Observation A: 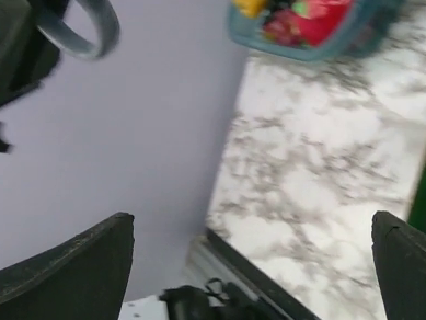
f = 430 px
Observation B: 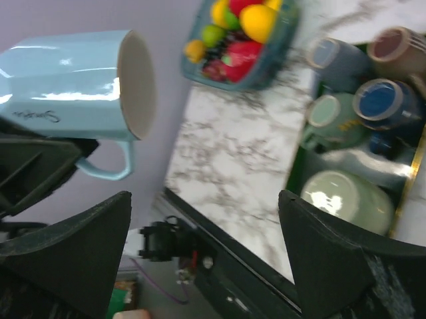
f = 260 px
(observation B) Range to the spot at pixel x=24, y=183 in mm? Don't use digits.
two hundred twenty-seven millimetres
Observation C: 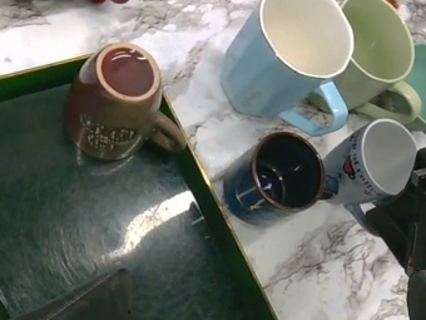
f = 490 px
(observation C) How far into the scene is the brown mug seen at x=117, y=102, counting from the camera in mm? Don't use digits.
three hundred thirty-eight millimetres
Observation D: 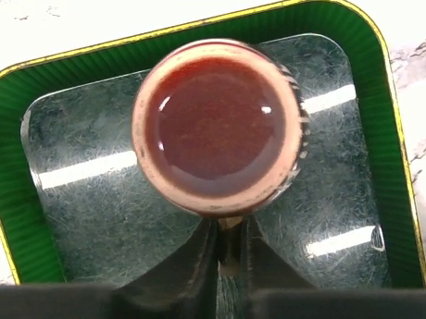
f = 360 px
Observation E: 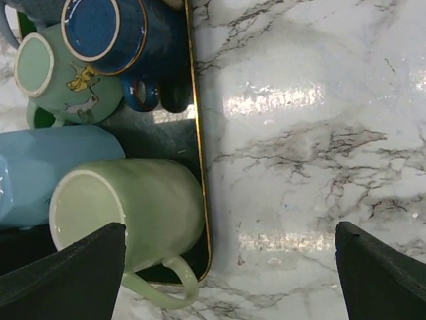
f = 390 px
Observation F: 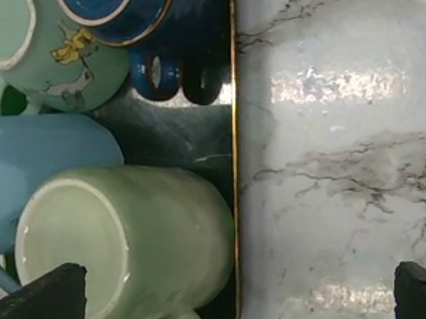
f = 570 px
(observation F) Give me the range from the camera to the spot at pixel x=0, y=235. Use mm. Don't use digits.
two hundred ninety-eight millimetres
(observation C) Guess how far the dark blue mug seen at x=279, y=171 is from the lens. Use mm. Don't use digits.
four hundred twenty-two millimetres
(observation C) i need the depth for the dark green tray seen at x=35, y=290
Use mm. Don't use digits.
three hundred sixty-six millimetres
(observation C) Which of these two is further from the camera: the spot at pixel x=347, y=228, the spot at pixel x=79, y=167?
the spot at pixel x=347, y=228
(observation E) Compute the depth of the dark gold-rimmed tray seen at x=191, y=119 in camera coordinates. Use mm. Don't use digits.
three hundred thirty-three millimetres
